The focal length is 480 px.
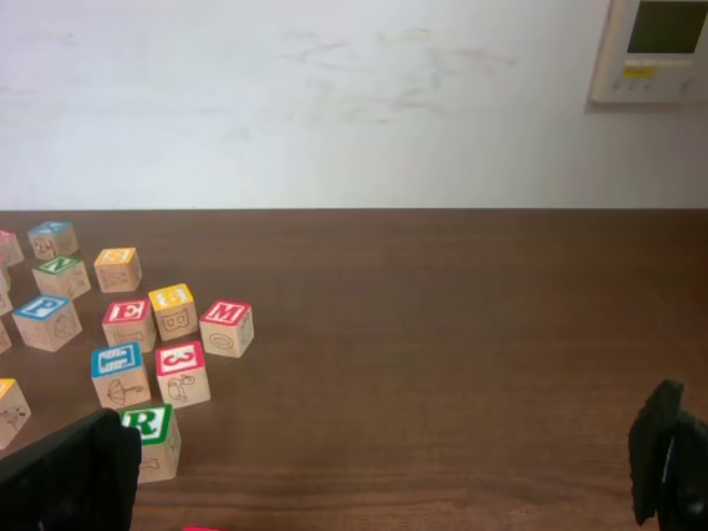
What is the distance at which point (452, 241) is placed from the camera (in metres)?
0.561

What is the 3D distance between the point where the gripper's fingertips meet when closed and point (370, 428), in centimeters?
23.0

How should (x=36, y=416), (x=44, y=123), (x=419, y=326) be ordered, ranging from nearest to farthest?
(x=36, y=416) → (x=419, y=326) → (x=44, y=123)

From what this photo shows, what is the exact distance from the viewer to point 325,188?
2.040 ft

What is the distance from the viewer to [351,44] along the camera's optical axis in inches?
21.21

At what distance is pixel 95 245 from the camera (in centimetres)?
53.2

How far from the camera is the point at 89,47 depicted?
0.524m

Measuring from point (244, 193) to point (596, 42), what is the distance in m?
0.465

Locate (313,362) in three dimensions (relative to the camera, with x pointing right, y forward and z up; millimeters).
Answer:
(-31, 370, -74)

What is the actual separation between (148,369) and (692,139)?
0.700 meters

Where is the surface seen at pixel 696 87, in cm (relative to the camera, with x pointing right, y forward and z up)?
(42.7, 58.3, 22.1)

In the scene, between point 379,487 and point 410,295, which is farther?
point 410,295

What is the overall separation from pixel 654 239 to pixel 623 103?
0.174 m

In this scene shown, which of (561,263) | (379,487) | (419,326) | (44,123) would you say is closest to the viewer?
(379,487)

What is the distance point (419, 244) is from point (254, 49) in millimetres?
288

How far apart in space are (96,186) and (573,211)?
0.625 m

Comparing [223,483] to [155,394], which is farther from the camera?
[155,394]

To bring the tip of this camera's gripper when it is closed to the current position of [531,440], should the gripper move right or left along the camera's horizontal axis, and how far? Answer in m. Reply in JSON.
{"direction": "right", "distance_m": 0.114}

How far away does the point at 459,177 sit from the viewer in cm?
62.6

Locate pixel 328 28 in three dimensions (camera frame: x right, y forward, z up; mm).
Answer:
(-28, 530, 263)

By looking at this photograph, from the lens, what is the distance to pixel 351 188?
2.048 ft

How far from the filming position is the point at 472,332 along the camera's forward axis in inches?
15.96

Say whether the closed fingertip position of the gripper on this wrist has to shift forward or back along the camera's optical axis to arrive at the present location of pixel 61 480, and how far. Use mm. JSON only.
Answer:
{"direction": "back", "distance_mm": 23}

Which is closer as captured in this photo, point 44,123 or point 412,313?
point 412,313

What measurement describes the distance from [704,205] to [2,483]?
82.6 cm

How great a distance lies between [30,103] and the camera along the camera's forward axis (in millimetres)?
549

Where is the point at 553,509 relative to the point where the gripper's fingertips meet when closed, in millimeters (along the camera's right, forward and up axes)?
(111, 169, -102)
